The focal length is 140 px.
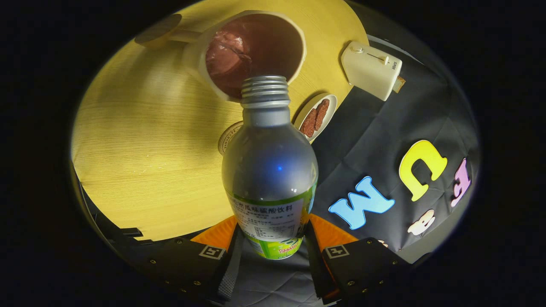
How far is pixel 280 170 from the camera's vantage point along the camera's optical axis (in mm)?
70

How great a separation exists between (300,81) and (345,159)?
1.634 feet

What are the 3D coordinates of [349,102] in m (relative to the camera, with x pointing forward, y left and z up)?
(0.571, -0.358, 0.323)

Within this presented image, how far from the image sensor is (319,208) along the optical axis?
72.9cm

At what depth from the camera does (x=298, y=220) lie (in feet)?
0.302

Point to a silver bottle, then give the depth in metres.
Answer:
[269, 170], 0.069 metres

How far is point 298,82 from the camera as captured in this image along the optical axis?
0.909ft

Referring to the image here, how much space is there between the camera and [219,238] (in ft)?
0.293

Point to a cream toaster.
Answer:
[370, 70]

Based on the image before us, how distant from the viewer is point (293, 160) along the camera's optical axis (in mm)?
73

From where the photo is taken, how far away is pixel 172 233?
1.224ft

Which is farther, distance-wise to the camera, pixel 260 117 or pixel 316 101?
pixel 316 101

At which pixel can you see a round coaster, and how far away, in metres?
(225,135), 0.257 metres

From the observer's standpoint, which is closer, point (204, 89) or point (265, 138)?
point (265, 138)

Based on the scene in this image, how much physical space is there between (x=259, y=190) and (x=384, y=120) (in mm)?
720

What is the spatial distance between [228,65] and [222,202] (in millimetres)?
493

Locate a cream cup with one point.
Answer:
(251,50)

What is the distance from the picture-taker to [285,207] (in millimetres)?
78

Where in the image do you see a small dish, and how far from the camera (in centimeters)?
(316,116), 42.7 centimeters

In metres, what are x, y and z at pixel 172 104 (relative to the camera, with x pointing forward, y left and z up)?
(0.141, 0.147, 0.089)

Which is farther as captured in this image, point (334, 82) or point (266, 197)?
point (334, 82)

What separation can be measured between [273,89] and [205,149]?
0.775ft

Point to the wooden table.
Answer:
(149,141)
